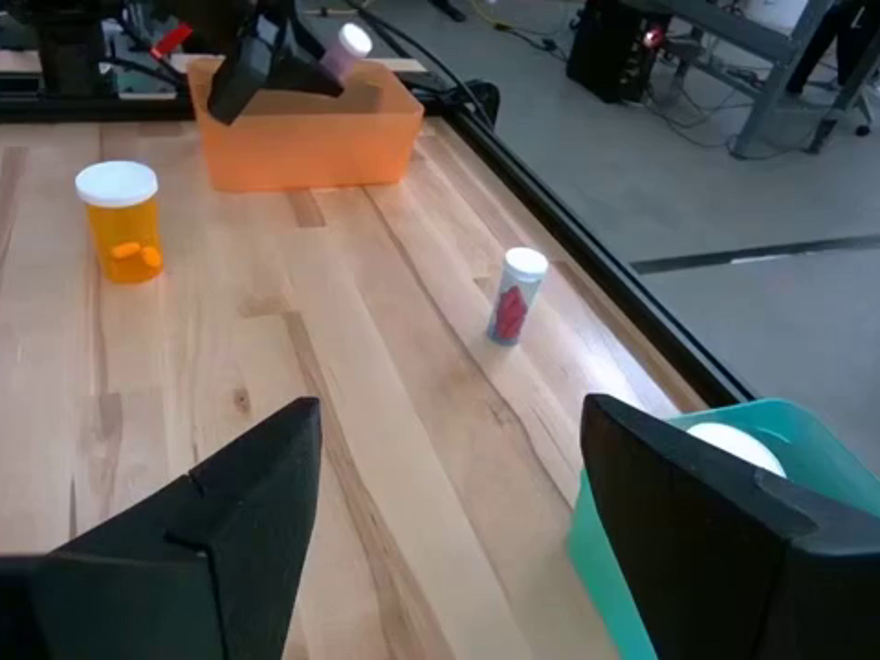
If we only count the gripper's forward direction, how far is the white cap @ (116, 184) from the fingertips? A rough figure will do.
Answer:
26 cm.
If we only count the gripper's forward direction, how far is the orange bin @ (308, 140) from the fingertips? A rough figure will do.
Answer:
41 cm.
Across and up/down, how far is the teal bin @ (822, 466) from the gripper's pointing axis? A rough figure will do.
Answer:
Right: 18 cm, down: 10 cm.
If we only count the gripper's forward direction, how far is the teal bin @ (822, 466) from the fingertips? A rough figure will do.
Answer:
14 cm.
